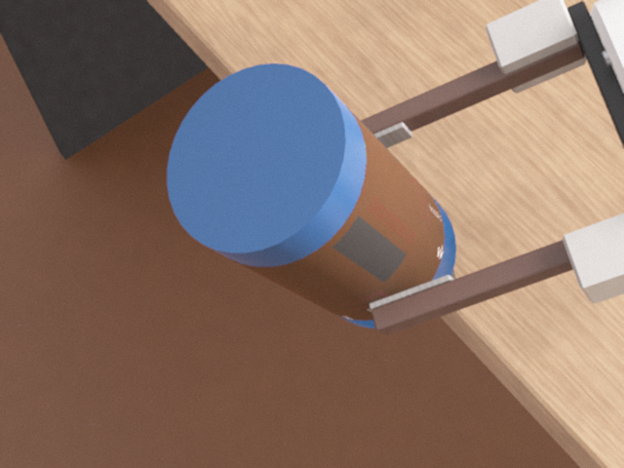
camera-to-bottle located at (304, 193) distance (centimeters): 24.7
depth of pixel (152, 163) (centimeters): 162.7
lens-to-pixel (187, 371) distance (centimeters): 146.4
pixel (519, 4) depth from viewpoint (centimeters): 62.5
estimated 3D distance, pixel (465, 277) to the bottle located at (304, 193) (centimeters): 7.5
